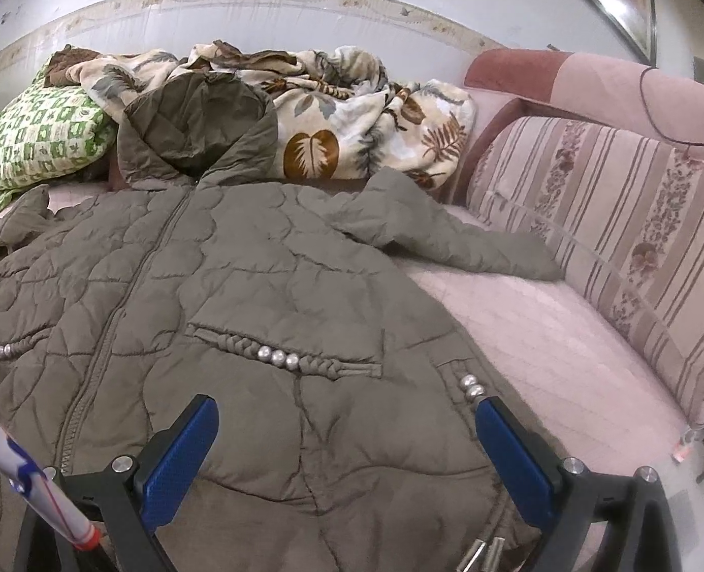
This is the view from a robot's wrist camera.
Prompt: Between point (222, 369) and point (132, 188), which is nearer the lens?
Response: point (222, 369)

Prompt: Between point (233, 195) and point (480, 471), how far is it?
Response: about 47.3cm

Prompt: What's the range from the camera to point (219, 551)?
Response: about 8.3cm

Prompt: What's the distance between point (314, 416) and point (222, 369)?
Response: about 6.3cm

